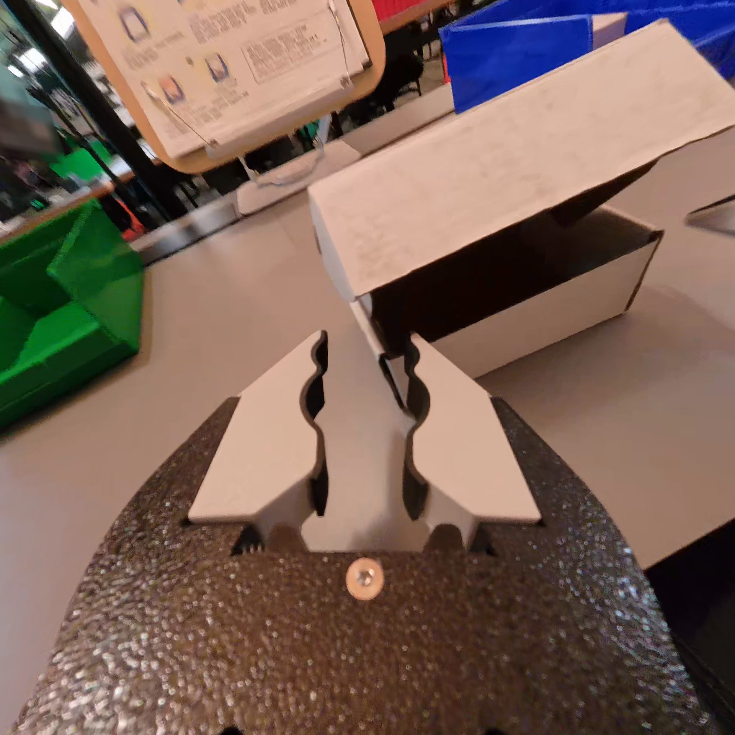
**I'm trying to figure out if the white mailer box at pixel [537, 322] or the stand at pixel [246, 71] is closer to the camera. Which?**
The white mailer box.

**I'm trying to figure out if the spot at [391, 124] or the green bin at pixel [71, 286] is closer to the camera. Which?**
The green bin at pixel [71, 286].

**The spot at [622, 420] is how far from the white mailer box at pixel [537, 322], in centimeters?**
6.4 cm.

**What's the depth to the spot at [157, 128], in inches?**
15.5 in.

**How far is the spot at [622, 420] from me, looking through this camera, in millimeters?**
156 mm.

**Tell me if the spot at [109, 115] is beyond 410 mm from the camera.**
Yes.

